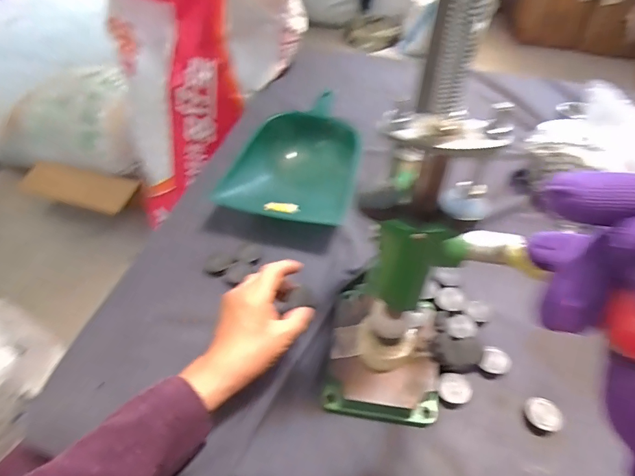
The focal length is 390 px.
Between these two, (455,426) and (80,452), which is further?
(455,426)

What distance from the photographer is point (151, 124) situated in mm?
923

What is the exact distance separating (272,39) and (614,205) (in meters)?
0.887

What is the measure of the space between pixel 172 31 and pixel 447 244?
75.9cm

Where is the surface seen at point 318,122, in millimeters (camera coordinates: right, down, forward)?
(3, -192, 649)

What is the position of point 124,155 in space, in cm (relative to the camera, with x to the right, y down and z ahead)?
(-61.5, -26.3, 130.5)

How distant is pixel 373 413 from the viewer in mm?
389

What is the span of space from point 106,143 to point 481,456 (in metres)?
1.276

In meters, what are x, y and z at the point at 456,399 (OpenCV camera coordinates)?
(0.145, 0.169, 0.395)

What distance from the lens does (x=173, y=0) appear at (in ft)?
2.496

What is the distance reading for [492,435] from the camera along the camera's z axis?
14.46 inches

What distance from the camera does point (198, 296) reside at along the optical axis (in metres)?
0.500

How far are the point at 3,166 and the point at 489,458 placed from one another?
173.7 centimetres

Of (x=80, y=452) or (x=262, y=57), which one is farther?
(x=262, y=57)

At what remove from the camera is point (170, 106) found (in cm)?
85.5

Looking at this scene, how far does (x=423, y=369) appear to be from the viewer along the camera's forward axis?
395mm

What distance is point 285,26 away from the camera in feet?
2.857

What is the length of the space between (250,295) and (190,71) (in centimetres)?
62.5

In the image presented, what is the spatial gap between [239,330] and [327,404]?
0.387 ft

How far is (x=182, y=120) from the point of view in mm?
882

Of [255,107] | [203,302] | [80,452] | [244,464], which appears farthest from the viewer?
[255,107]

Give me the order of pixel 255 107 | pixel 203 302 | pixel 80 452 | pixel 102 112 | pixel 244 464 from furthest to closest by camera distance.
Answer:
pixel 102 112 > pixel 255 107 > pixel 203 302 > pixel 244 464 > pixel 80 452

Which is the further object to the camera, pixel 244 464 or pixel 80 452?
pixel 244 464
